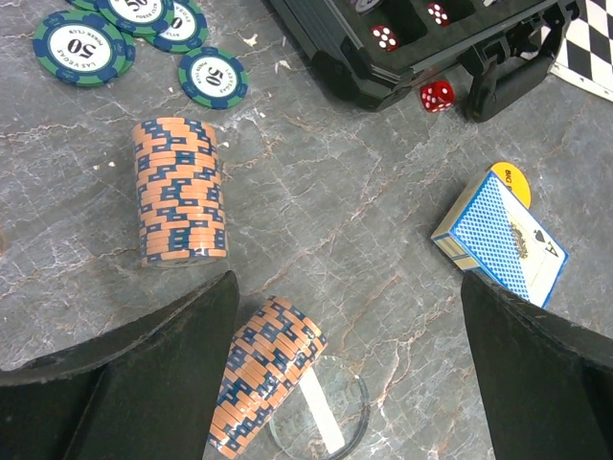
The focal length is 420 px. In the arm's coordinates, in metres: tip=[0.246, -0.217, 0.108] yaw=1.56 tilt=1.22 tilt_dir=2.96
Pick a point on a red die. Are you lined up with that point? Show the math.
Red die: at (437, 91)
Where the gripper would land if it went straight down: (297, 303)
Offset right in the picture ≈ 0.107 m
Offset up in the picture ≈ 0.162 m
Picture right, in the arm's axes = (cos(yaw), sin(yaw)) = (cos(1.56), sin(1.56)) = (0.011, 1.000)
Picture up, in the arm's axes = (-sin(yaw), cos(yaw)) = (-1.000, 0.011)
Move = offset right × picture right + offset up × picture up = 0.107 × (0.011, 1.000) + 0.162 × (-1.000, 0.011) = (-0.161, 0.109) m
Goal = tip + move = (0.246, -0.217) + (-0.161, 0.109) = (0.085, -0.108) m
Distance to move = √((-0.161)² + 0.109²) = 0.194 m
Lined up (within 0.02 m)? 0.194 ≥ 0.02, so no
